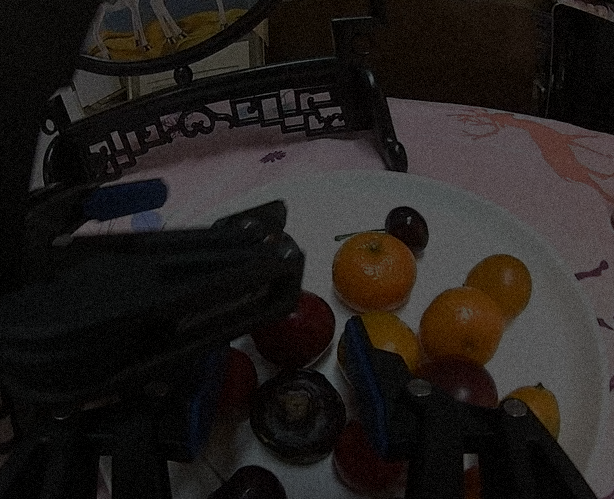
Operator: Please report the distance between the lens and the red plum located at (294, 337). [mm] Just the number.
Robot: 137
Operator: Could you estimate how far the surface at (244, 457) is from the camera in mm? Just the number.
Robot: 127
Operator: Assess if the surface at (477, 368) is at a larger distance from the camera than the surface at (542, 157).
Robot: No
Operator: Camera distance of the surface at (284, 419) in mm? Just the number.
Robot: 119
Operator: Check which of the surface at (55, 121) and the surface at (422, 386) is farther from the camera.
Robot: surface at (55, 121)
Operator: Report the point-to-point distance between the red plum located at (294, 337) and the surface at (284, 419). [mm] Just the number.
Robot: 35
